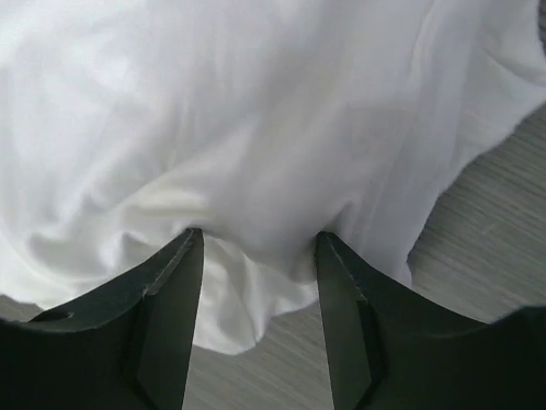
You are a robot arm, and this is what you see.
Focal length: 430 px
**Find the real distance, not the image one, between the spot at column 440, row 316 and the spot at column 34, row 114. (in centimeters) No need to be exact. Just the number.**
15

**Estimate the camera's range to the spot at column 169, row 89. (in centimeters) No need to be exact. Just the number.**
14

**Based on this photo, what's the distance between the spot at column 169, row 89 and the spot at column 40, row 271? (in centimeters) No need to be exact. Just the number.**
9

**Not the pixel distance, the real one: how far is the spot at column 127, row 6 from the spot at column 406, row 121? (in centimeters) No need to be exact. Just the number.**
9

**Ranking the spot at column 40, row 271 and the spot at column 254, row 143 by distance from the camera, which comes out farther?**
spot at column 40, row 271

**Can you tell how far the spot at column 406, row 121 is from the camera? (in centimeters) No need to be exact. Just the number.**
13

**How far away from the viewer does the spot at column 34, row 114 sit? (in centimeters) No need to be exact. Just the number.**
15

